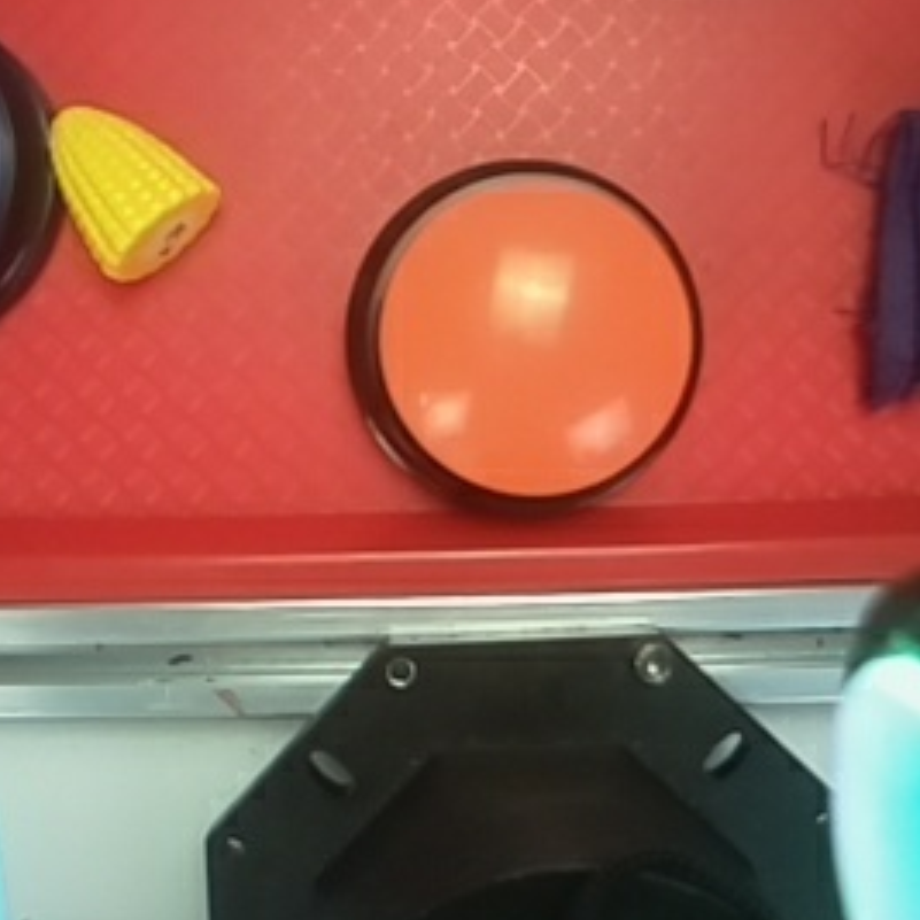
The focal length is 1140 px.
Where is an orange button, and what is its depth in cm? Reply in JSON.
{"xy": [528, 335], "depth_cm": 25.4}
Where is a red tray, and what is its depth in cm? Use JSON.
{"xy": [315, 25], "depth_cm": 29.2}
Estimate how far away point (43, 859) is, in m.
0.283
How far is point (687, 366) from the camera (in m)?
0.256
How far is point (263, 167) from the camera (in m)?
0.290
